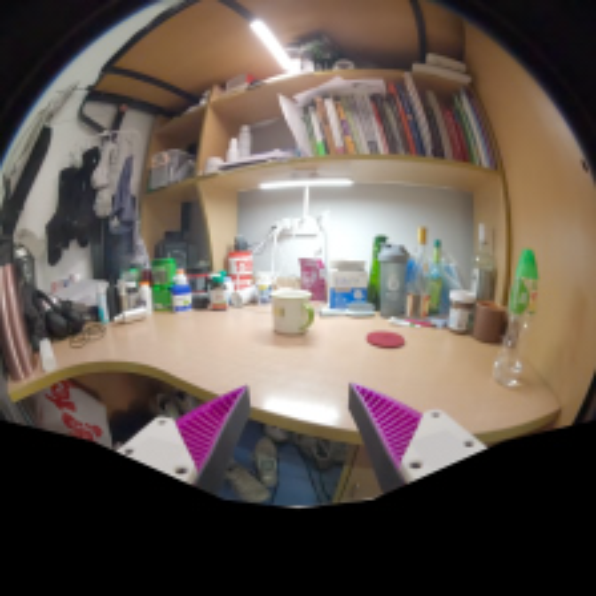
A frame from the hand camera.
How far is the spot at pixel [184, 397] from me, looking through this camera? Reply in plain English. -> From the lens, the spot at pixel [184, 397] is about 0.858 m away.
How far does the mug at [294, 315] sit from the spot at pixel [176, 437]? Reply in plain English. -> The real-world distance between the spot at pixel [176, 437] and the mug at [294, 315] is approximately 0.450 m.
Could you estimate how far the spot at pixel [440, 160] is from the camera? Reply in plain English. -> From the viewpoint of this photo, the spot at pixel [440, 160] is 0.443 m away.
